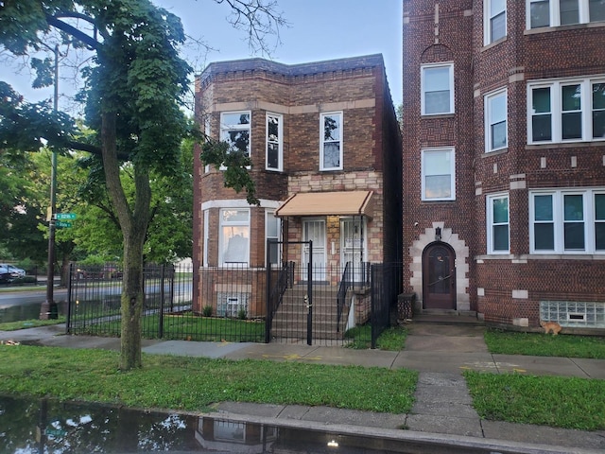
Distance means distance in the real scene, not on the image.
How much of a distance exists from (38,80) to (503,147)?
11642 mm

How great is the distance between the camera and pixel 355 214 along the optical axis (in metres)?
13.2

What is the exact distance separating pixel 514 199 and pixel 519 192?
216 mm

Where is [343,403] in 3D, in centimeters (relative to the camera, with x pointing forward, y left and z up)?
(625, -56, -239)

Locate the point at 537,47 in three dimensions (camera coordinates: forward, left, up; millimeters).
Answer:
(12688, -6480, 4942)

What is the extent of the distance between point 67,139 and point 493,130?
11.4 meters

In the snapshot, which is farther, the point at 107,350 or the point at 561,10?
the point at 561,10

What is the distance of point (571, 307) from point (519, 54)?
277 inches

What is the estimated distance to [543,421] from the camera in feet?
18.1

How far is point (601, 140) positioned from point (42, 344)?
15033 mm

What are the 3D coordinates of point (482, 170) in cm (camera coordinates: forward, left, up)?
(1386, -543, 169)

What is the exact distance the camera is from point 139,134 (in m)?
8.48

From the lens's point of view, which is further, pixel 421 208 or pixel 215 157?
pixel 421 208

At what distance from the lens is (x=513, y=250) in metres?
12.6

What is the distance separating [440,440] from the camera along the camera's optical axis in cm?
516

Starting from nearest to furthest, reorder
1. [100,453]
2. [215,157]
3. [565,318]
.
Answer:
[100,453] < [215,157] < [565,318]

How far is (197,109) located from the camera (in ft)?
34.0

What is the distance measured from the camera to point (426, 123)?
15211mm

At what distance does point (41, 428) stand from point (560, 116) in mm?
13395

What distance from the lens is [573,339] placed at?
11141mm

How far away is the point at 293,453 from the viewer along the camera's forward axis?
4.93 m

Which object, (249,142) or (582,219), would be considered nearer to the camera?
(582,219)

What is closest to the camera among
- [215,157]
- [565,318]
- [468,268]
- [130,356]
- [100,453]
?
[100,453]
